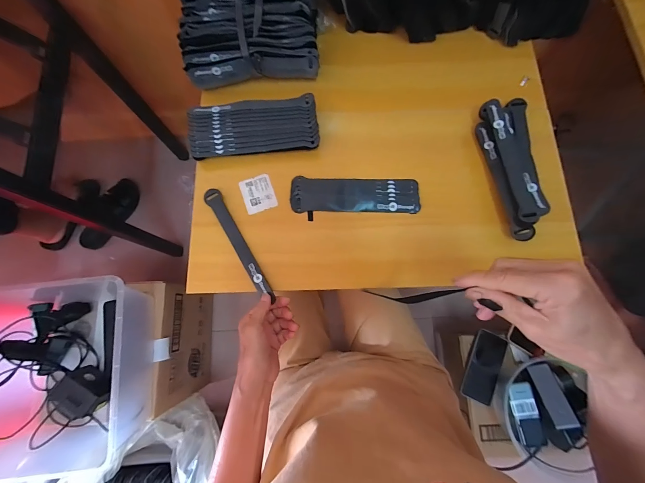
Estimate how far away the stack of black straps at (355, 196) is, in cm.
45.1
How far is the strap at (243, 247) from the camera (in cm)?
42.9
